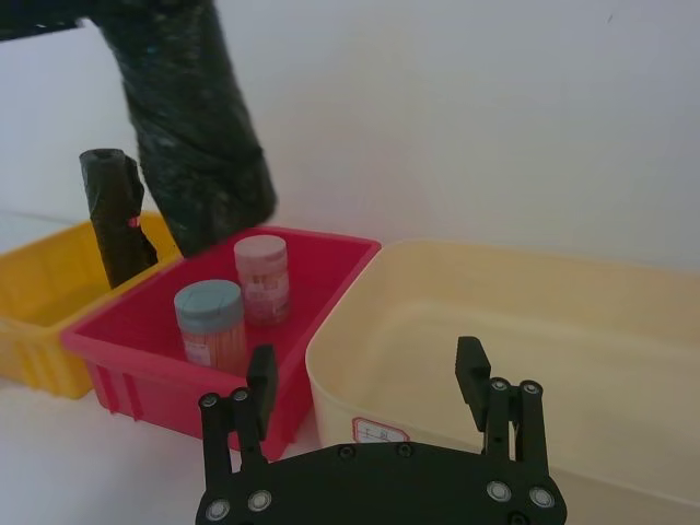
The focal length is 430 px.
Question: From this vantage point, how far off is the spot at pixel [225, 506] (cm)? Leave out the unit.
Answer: 10.1

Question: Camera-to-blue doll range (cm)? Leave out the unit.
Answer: not in the image

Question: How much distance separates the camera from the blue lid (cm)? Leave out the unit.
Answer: 31.0

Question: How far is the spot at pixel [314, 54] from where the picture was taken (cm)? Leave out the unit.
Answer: 45.7

